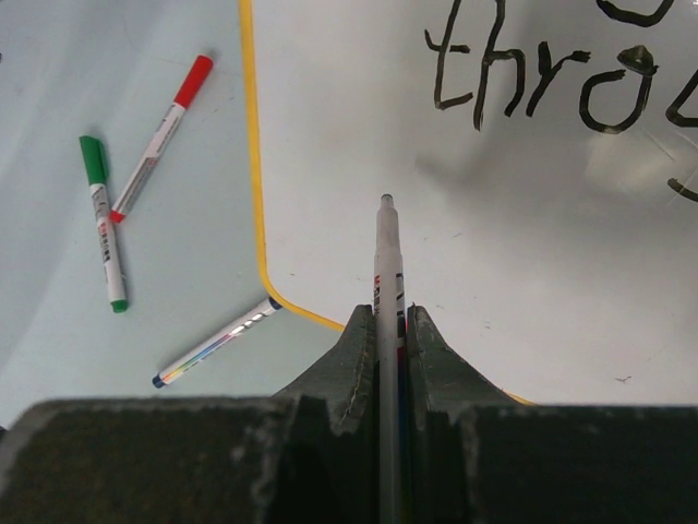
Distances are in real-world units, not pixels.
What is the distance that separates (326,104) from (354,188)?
40 millimetres

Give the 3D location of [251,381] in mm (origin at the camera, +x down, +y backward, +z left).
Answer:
(81, -326, 65)

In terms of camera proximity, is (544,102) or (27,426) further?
(544,102)

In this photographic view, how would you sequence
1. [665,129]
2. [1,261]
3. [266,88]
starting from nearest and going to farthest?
[665,129] < [266,88] < [1,261]

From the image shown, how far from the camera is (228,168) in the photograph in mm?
356

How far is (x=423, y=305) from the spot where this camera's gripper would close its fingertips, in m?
0.104

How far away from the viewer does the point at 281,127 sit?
0.722 ft

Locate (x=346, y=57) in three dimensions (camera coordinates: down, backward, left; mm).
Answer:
(-81, -187, 1)

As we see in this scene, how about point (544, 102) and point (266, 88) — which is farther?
point (266, 88)

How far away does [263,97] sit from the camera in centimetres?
21.4

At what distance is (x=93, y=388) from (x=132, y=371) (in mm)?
33

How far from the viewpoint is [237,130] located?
360 mm

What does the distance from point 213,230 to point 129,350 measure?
10.5 cm

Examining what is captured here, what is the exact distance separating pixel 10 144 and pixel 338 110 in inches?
13.46

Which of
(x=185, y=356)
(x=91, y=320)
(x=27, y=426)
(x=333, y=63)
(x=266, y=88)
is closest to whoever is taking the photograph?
(x=27, y=426)

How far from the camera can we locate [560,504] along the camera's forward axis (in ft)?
0.097

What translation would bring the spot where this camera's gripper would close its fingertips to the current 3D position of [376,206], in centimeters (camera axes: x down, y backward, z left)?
(-4.4, -7.5, 0.1)

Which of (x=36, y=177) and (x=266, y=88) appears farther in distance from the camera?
(x=36, y=177)

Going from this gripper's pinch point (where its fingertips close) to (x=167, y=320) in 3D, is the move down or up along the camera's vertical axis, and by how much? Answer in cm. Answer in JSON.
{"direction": "down", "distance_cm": 2.4}

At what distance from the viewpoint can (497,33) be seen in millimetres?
157

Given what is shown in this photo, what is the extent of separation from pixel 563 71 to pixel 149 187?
1.020 feet

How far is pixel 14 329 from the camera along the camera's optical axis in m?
0.380

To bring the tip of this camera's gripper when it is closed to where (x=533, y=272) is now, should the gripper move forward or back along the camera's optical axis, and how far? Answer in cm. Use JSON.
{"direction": "forward", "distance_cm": 5.7}

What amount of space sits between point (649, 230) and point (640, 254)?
1.2 centimetres

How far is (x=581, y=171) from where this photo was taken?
17.0 cm

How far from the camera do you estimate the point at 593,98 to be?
0.154 meters

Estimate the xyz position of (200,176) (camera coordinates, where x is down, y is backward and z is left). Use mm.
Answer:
(-64, -361, 109)
